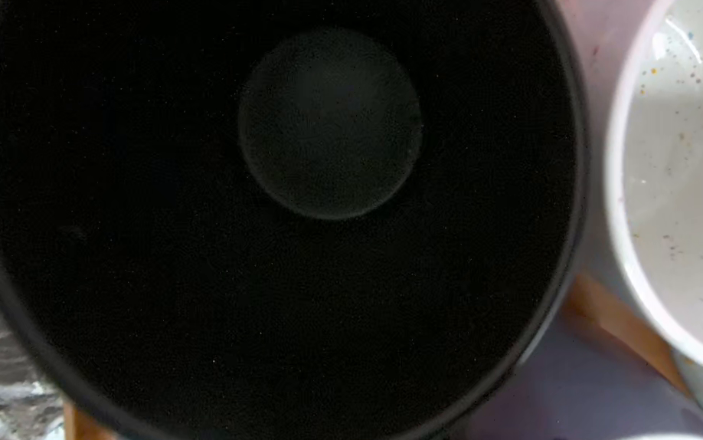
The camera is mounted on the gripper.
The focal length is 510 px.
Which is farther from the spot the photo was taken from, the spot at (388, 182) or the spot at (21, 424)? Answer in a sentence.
Between the spot at (21, 424) and the spot at (388, 182), the one that lies farther from the camera is the spot at (21, 424).
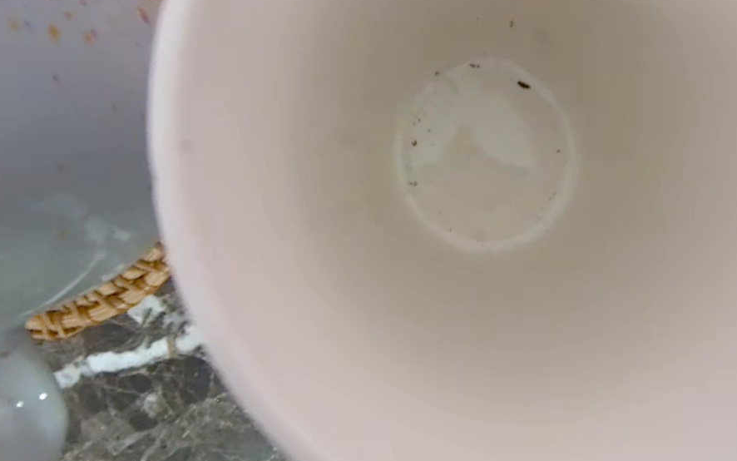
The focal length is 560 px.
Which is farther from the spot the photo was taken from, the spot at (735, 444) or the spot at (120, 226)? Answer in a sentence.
Between the spot at (120, 226) and the spot at (735, 444), the one that lies farther from the camera is the spot at (120, 226).
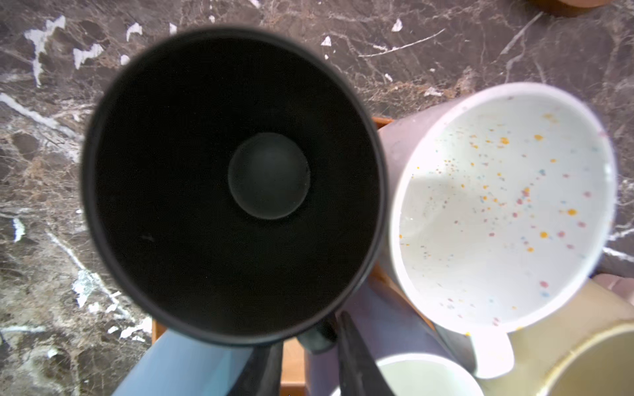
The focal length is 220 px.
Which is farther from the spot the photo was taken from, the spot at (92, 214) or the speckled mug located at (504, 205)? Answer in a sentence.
Between the speckled mug located at (504, 205) and the spot at (92, 214), the one that lies farther from the camera is the speckled mug located at (504, 205).
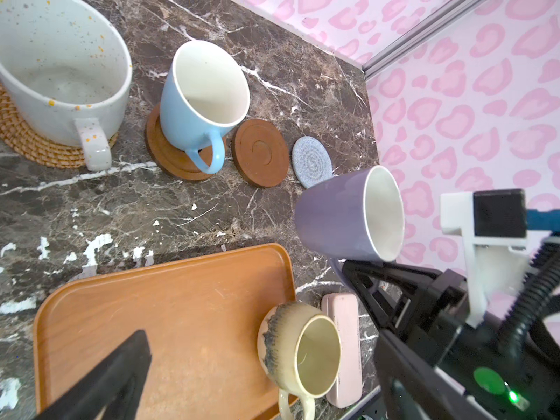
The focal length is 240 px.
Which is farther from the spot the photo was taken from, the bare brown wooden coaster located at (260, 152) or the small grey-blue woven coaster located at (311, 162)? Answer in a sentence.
Between the small grey-blue woven coaster located at (311, 162) and the bare brown wooden coaster located at (260, 152), the one that lies farther from the camera is the small grey-blue woven coaster.
